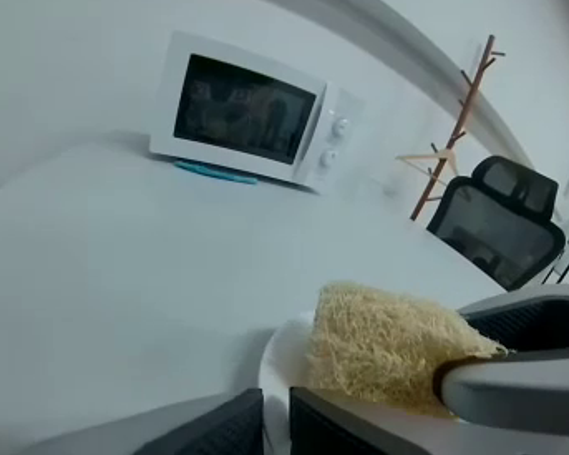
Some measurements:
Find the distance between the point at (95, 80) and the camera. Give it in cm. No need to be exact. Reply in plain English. Along the camera's viewing axis, the point at (95, 80) is 69 centimetres out.
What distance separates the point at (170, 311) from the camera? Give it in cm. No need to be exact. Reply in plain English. The z-distance from the camera to the point at (170, 311) is 16 centimetres.
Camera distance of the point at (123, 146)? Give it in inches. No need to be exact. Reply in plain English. The distance between the lens and the point at (123, 146) is 21 inches.
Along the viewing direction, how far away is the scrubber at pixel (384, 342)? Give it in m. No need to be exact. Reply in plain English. Relative to the camera, the scrubber at pixel (384, 342) sits at a depth of 0.10 metres.
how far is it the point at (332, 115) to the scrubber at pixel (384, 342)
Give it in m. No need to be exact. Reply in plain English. The distance separating the point at (332, 115) and the scrubber at pixel (384, 342) is roughly 0.54 metres.
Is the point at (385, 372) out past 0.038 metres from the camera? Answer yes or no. yes
